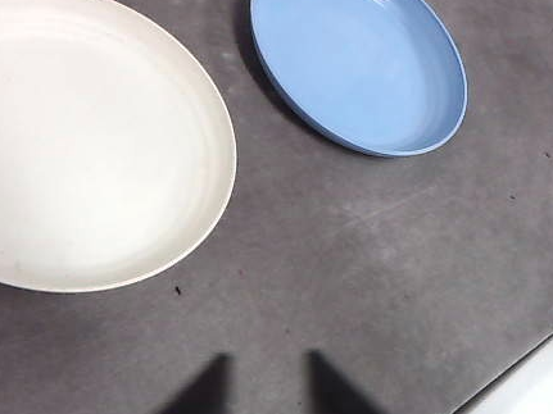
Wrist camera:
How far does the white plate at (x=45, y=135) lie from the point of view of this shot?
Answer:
0.350 meters, roughly.
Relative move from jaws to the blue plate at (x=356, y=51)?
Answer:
0.072 meters right, 0.039 meters up and 0.410 meters forward, relative to the hand.
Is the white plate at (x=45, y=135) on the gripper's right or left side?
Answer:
It's left for the white plate at (x=45, y=135).
